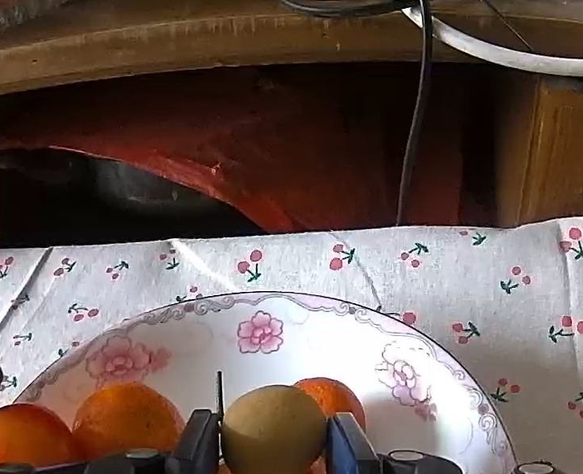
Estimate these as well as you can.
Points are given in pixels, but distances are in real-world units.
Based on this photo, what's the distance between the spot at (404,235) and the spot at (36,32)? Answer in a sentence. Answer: The distance of the spot at (404,235) from the spot at (36,32) is about 21.5 cm.
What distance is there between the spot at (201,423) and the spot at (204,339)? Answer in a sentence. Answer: The spot at (204,339) lies at a distance from the spot at (201,423) of about 11.3 cm.
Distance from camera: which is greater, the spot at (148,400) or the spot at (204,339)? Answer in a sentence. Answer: Seen from the camera, of the spot at (148,400) and the spot at (204,339) the further one is the spot at (204,339).
